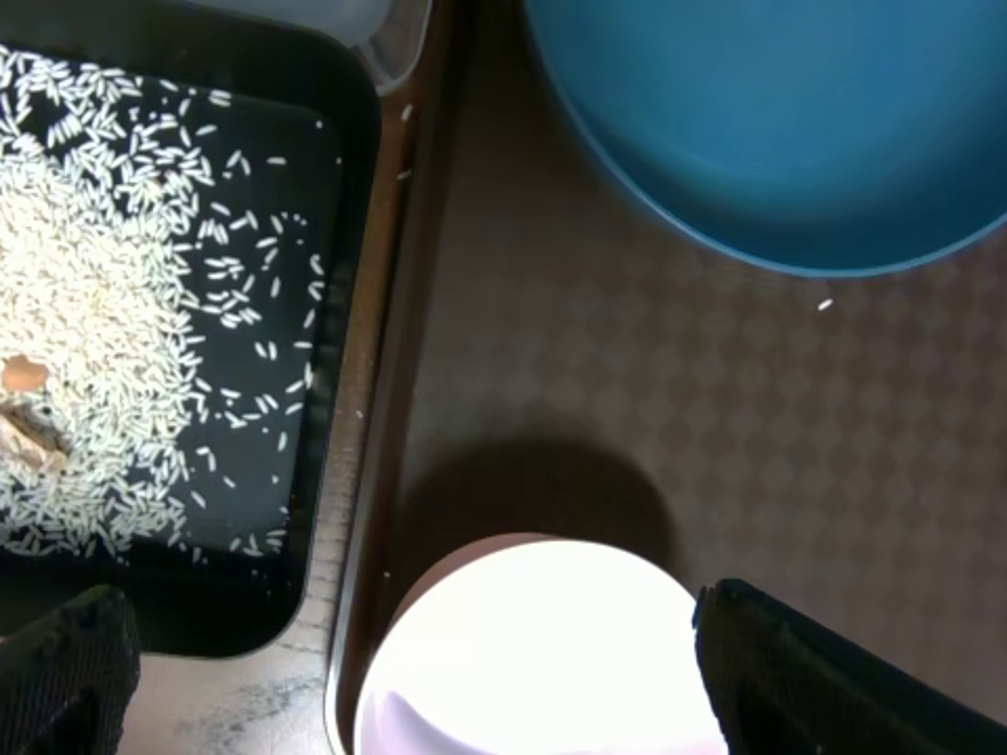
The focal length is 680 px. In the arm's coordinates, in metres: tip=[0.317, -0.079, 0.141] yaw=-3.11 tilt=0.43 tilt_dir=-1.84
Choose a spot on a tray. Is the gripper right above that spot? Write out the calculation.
Tray: at (212, 594)
Going straight down, the gripper lands at: (352, 455)
Gap right in the picture ≈ -0.049 m
Gap up in the picture ≈ -0.047 m
Picture right, in the arm's axes = (cos(yaw), sin(yaw)) = (cos(-3.11), sin(-3.11)) = (-1.000, -0.032)
Picture up, in the arm's axes = (-sin(yaw), cos(yaw)) = (0.032, -1.000)
Move = gap right · picture right + gap up · picture up = -0.049 · (-1.000, -0.032) + (-0.047) · (0.032, -1.000) = (0.047, 0.049) m
Goal = tip + move = (0.317, -0.079) + (0.047, 0.049) = (0.364, -0.030) m
Length of the move = √(0.047² + 0.049²) = 0.068 m
Lined up (within 0.02 m)? 0.068 ≥ 0.02, so no
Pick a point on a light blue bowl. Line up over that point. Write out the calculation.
Light blue bowl: at (833, 133)
Going straight down, the gripper lands at: (352, 455)
Gap right in the picture ≈ 0.177 m
Gap up in the picture ≈ 0.119 m
Picture right, in the arm's axes = (cos(yaw), sin(yaw)) = (cos(-3.11), sin(-3.11)) = (-1.000, -0.032)
Picture up, in the arm's axes = (-sin(yaw), cos(yaw)) = (0.032, -1.000)
Move = gap right · picture right + gap up · picture up = 0.177 · (-1.000, -0.032) + 0.119 · (0.032, -1.000) = (-0.173, -0.125) m
Goal = tip + move = (0.317, -0.079) + (-0.173, -0.125) = (0.144, -0.204) m
Length of the move = √((-0.173)² + (-0.125)²) = 0.213 m
Lined up before moving (within 0.02 m)? 0.213 ≥ 0.02, so no
